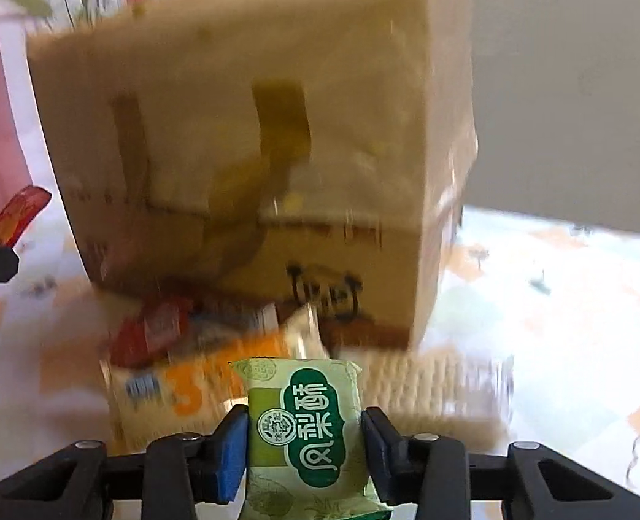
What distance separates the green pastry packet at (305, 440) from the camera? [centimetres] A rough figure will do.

13 centimetres

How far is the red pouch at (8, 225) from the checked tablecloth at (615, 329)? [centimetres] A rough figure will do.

41 centimetres

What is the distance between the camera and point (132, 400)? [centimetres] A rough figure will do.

22 centimetres

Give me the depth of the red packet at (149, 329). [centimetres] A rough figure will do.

28 centimetres

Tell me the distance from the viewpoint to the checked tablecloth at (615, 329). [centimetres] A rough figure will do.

30 centimetres

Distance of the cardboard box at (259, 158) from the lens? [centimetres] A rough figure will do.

24 centimetres

